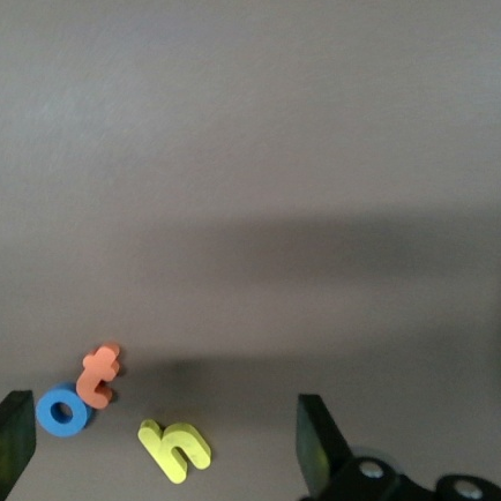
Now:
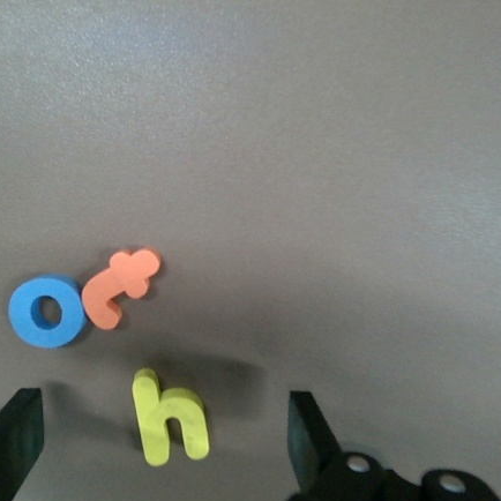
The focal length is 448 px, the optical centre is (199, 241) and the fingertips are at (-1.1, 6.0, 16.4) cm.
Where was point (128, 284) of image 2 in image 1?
[102, 374]
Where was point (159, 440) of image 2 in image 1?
[173, 465]
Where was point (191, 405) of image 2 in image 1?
[184, 434]
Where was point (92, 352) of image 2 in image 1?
[105, 423]
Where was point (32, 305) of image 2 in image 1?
[51, 411]
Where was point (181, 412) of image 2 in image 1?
[179, 441]
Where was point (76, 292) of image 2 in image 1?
[74, 392]
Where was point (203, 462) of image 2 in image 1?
[211, 467]
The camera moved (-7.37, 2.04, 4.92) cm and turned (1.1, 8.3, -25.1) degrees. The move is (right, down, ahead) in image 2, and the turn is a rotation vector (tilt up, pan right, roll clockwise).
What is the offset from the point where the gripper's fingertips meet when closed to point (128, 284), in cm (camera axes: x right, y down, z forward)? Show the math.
In image 1: (102, 374)
Lens distortion: small
With the camera's turn undone = (102, 374) rotated by (-1.1, -8.3, 25.1) degrees = (-20, 319)
Disparity in x = -20 - 128 = -148 px
Pixels from centre = -20 - 199 = -219 px
Depth = (focal length · move right - pixels from centre · move ahead) / disparity = (448 · (-7.37) - (-219) · 4.92) / (-148) = (-3301.76 - (-1077.48)) / (-148) = -2224.28 / (-148) = 15.0 cm
Right of the camera = (x - centre x) · depth / focal length = (128 - 199) · 15.0 / 448 = -2.4 cm
Down from the camera = (y - centre y) · depth / focal length = (284 - 241) · 15.0 / 448 = 1.4 cm
From the fingertips = (right, down, depth) - fingertips = (-2.4, 1.4, 15.0) - (-1.1, 6.0, 16.4) = (-1.3, -4.6, -1.4) cm
Between the fingers? no
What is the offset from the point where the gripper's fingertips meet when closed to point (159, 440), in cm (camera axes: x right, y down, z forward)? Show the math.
In image 1: (173, 465)
Lens distortion: small
With the camera's turn undone = (173, 465) rotated by (-1.1, -8.3, 25.1) degrees = (9, 436)
Disparity in x = 9 - 159 = -150 px
Pixels from centre = 9 - 199 = -190 px
Depth = (focal length · move right - pixels from centre · move ahead) / disparity = (448 · (-7.37) - (-190) · 4.92) / (-150) = (-3301.76 - (-934.8)) / (-150) = -2366.96 / (-150) = 15.8 cm
Right of the camera = (x - centre x) · depth / focal length = (159 - 199) · 15.8 / 448 = -1.4 cm
Down from the camera = (y - centre y) · depth / focal length = (440 - 241) · 15.8 / 448 = 7.0 cm
From the fingertips = (right, down, depth) - fingertips = (-1.4, 7.0, 15.8) - (-1.1, 6.0, 16.4) = (-0.3, 1.0, -0.6) cm
Between the fingers? yes
